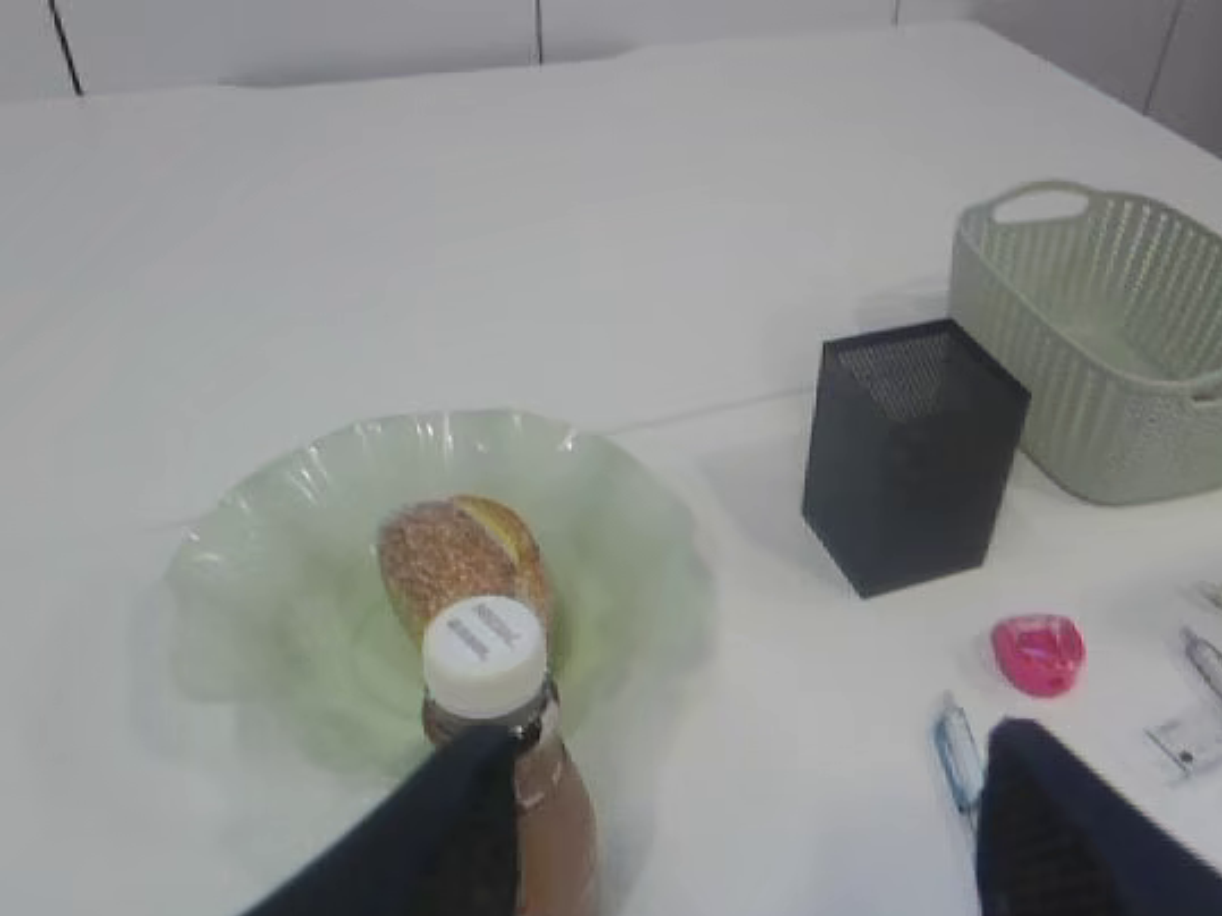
Q1. Seen from the reverse side of a transparent slide of this photo, which side of the bottle seen at (x=486, y=663) is the pink sharpener on: left or right?
[a] right
[b] left
A1. b

Q2. For someone standing opposite the camera and facing it, is the pink sharpener to their right or left of the bottle seen at (x=486, y=663)?
[a] right
[b] left
A2. b

Q3. With the pink sharpener in the right hand and the basket seen at (x=1166, y=357) in the left, each pinched across its width, which hand has the larger gap between its fingers, left arm or right arm?
[a] right arm
[b] left arm
A3. b

